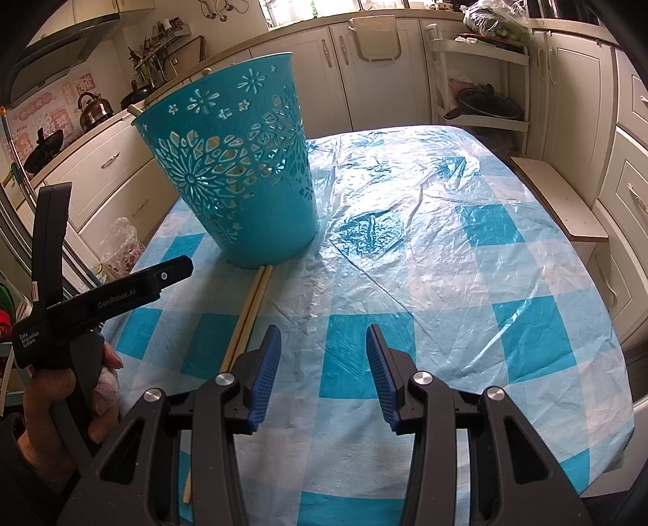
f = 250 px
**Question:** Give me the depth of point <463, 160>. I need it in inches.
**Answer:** 10.6 in

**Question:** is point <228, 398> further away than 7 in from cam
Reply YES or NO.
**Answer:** NO

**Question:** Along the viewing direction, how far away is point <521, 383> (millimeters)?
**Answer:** 98 mm

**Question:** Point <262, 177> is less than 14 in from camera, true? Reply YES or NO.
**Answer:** YES

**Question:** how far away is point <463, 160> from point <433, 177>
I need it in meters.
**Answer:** 0.071 m

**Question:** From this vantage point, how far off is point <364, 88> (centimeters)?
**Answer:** 85.1 cm

